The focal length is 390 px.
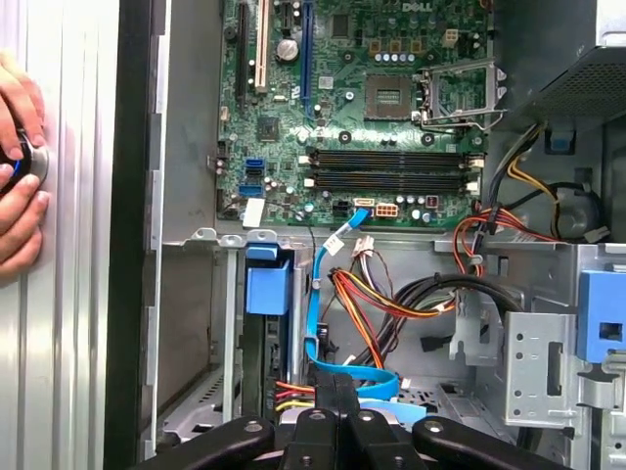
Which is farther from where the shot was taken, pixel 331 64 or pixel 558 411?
pixel 331 64

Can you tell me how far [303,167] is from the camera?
14.34 inches

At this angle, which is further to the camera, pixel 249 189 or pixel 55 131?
pixel 55 131

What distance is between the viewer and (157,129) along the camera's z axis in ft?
0.718

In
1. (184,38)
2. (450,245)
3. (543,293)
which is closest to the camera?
(543,293)

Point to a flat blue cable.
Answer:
(313, 314)

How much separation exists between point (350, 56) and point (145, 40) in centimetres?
20.6

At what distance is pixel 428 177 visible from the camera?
0.350m

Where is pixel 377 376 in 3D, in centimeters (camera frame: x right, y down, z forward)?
(4.1, 8.7, 24.8)

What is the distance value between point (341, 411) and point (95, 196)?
377 millimetres

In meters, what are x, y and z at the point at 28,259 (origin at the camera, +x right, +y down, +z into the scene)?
(-0.289, 0.020, 0.388)

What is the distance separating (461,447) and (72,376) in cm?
43.0

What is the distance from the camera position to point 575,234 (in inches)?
13.57

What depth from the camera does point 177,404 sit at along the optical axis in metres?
0.269

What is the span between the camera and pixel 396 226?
36.4 centimetres

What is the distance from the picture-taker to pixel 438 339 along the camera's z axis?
0.366m

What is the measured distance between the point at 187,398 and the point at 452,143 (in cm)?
30.9

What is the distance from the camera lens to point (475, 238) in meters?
0.339
